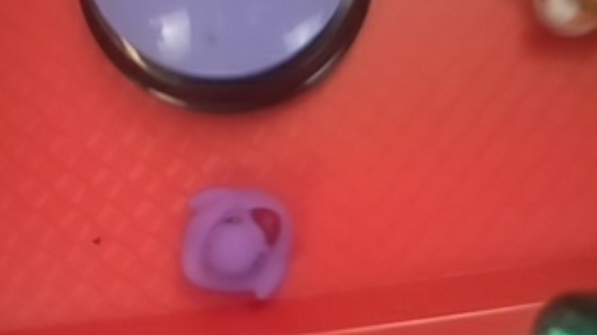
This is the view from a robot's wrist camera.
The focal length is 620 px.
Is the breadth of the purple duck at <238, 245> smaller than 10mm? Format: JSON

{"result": false}

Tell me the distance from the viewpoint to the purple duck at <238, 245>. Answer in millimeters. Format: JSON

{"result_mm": 173}

